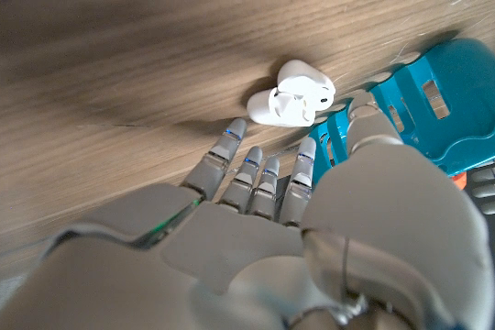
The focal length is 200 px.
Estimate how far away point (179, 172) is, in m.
0.250
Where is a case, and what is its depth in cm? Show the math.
Location: (291, 94)
Endpoints: (277, 85), (314, 122)
Size in the image = sqrt((314 - 277)^2 + (122 - 85)^2) = 52 px
Real size ≈ 3.5 cm
Distance = focal length * real size / size in the image = 200 * 3.5 / 52 = 13.5 cm
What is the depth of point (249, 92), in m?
0.148
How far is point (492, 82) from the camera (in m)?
0.150
